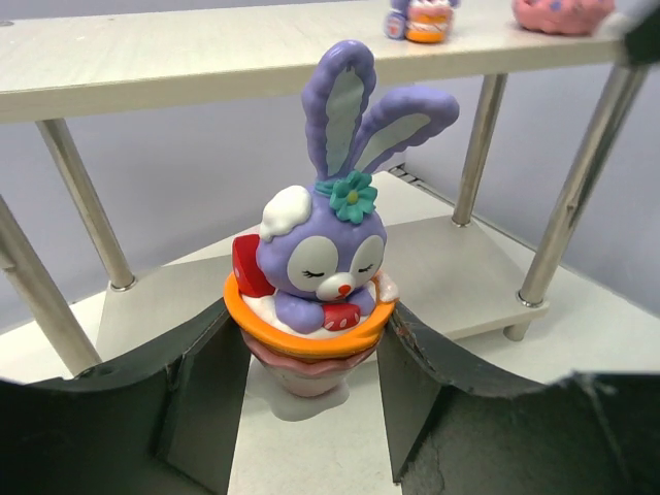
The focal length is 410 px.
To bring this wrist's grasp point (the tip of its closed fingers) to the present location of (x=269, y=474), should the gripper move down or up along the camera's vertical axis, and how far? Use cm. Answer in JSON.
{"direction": "down", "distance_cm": 19.6}

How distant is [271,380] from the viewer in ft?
0.449

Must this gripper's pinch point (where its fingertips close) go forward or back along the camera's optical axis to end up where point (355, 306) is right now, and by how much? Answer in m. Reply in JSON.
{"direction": "back", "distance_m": 0.036}

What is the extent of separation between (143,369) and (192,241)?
60.3cm

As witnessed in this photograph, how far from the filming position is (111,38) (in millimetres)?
279

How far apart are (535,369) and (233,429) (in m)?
0.458

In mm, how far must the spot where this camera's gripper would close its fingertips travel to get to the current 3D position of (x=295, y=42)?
192

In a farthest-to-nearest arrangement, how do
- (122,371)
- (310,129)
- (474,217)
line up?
1. (474,217)
2. (310,129)
3. (122,371)

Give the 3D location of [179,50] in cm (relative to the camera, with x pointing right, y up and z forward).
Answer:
(-9.3, 12.7, 25.3)

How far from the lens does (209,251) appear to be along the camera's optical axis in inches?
25.23

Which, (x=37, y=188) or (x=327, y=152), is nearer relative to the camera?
(x=327, y=152)

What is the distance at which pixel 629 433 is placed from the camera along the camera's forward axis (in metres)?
0.030

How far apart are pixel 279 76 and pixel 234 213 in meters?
0.466

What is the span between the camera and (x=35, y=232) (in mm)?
509

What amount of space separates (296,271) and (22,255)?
0.817ft

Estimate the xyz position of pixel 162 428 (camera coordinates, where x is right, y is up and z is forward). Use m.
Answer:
(-0.028, -0.030, 0.068)

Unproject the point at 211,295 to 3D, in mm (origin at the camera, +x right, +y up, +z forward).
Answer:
(-137, -51, 480)

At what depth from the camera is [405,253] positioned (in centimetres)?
54.0

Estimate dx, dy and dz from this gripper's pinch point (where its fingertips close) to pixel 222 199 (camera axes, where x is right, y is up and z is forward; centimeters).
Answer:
(-16.3, 10.1, 49.6)

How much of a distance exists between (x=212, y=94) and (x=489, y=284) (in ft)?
1.295

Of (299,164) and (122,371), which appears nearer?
(122,371)

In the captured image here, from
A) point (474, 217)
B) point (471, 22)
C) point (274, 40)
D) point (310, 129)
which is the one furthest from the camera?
point (474, 217)

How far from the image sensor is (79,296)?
23.09 inches

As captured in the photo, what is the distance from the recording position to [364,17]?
32.8 cm

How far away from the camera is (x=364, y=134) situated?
109 mm

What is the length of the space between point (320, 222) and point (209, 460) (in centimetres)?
6.3

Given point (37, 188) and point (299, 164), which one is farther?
point (299, 164)
